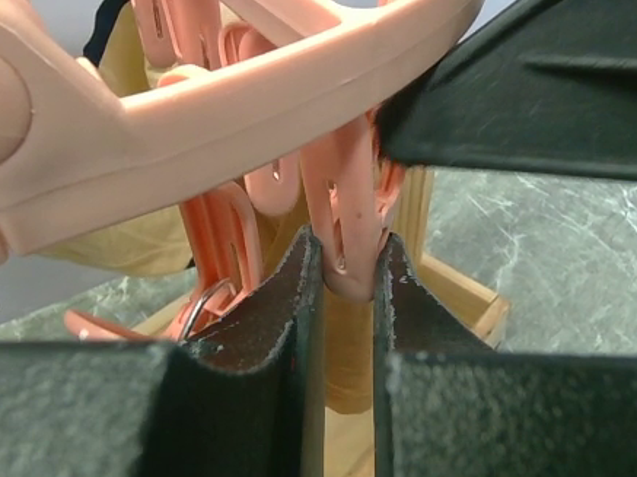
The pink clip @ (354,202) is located 2.9 cm from the end effector's fingertips.
